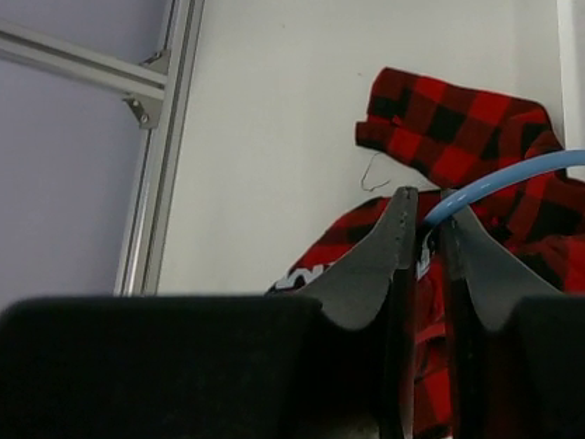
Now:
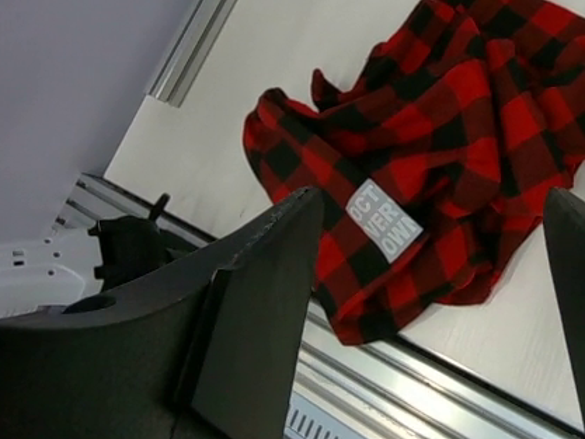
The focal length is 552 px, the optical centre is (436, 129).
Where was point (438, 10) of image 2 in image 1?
[375, 132]
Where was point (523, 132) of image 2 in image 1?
hidden
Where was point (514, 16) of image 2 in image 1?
[451, 114]
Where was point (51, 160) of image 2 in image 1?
hidden
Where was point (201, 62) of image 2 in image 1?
[161, 244]
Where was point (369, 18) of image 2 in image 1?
[311, 153]
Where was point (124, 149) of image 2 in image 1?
hidden
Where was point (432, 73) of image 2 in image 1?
hidden
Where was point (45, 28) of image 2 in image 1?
out of view
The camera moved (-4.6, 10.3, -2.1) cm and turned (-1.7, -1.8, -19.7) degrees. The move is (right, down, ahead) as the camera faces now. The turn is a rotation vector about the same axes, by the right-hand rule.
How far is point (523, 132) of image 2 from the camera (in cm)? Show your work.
Same point in image 1: hidden, so can't triangulate
Estimated depth ≈ 50.3 cm
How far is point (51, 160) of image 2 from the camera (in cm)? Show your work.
Same point in image 1: hidden, so can't triangulate
Estimated depth ≈ 78.9 cm
